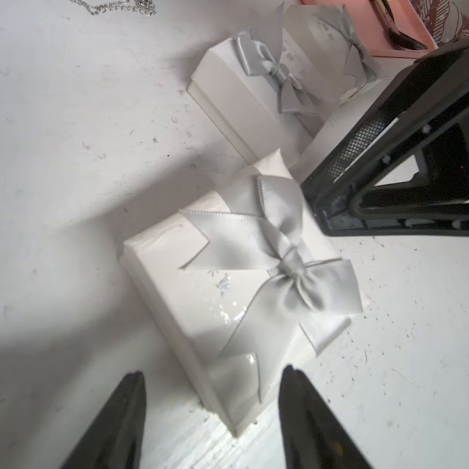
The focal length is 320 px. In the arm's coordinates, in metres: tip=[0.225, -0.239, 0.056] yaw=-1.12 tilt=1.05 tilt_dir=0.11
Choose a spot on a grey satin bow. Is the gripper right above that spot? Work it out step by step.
Grey satin bow: at (293, 271)
Going straight down, the gripper lands at: (157, 384)
Gap right in the image ≈ 0.030 m
Gap up in the image ≈ 0.035 m
Image right, in the arm's axes = (cos(yaw), sin(yaw)) = (cos(-1.12), sin(-1.12)) = (0.436, -0.900)
Image up, in the arm's axes = (-sin(yaw), cos(yaw)) = (0.900, 0.436)
Move = gap right × image right + gap up × image up = 0.030 × (0.436, -0.900) + 0.035 × (0.900, 0.436) = (0.045, -0.012) m
Goal = tip + move = (0.225, -0.239) + (0.045, -0.012) = (0.270, -0.251) m
Distance to move = √(0.045² + (-0.012)²) = 0.047 m
Lined up (within 0.02 m)? 0.047 ≥ 0.02, so no
